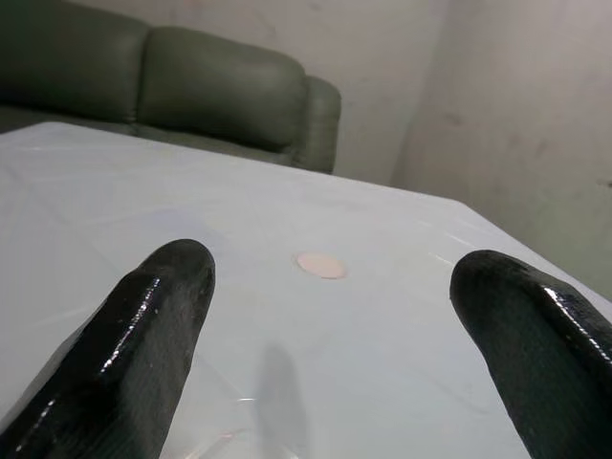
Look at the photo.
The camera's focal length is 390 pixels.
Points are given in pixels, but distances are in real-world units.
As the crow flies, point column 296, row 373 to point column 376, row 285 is 16cm.
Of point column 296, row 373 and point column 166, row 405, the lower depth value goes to point column 166, row 405.
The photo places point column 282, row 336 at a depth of 26cm.
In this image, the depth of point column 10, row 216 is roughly 32cm.
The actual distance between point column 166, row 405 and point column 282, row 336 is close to 19cm.
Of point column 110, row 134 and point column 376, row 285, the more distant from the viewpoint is point column 110, row 134.
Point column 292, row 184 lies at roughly 65cm from the camera.
